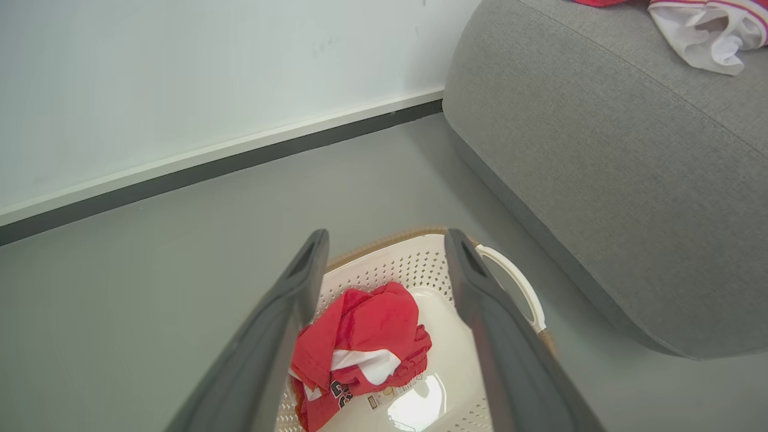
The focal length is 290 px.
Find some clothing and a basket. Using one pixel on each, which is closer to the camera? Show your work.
Clothing: at (359, 335), depth ≈ 36.0 cm
Basket: at (419, 264), depth ≈ 41.8 cm
Depths: 36.0 < 41.8
Closer to the camera: clothing
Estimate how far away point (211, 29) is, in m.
0.393
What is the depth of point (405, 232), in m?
0.366
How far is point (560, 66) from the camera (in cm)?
34.3
